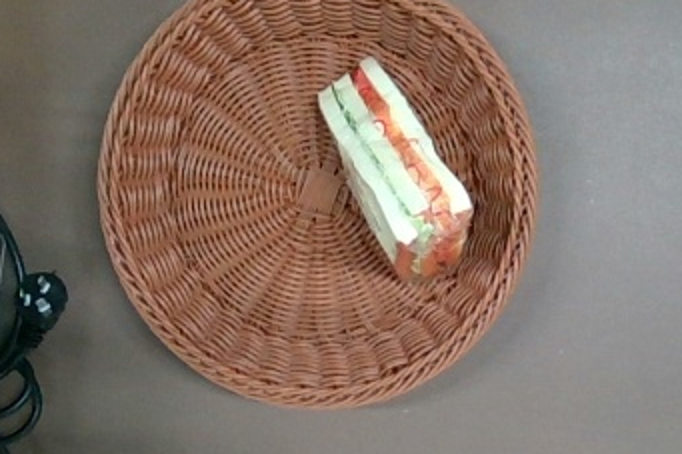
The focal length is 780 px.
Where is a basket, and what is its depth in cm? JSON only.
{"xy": [249, 261], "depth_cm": 56.2}
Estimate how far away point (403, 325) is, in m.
0.569
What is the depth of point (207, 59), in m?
0.524
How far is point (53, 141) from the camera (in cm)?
55.8
